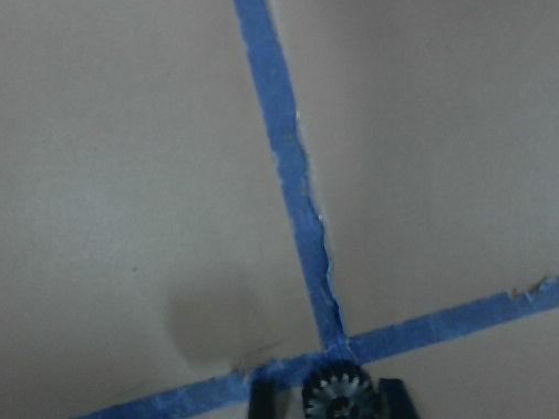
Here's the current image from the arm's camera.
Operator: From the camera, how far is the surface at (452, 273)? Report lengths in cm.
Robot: About 15.6 centimetres.
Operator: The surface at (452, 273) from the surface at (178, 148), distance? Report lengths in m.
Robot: About 0.090 metres.
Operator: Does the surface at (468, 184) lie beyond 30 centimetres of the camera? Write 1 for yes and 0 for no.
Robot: 0
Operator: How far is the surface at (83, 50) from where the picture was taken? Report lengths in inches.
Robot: About 5.5 inches.
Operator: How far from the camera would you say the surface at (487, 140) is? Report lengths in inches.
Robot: About 6.0 inches.
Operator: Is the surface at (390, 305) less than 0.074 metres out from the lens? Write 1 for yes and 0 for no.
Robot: 0
